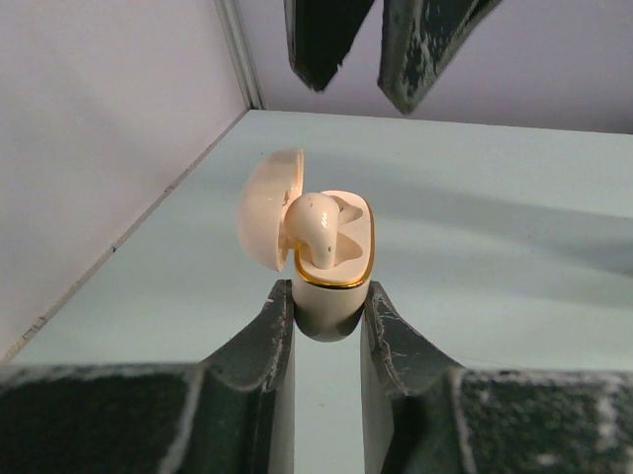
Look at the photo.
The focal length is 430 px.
- z offset the spot at pixel (180, 288) from the spot at pixel (524, 427): 49.8 centimeters
- the spot at pixel (532, 40) camera depth: 62.0 centimeters
- the spot at pixel (317, 155) depth value: 68.9 centimeters
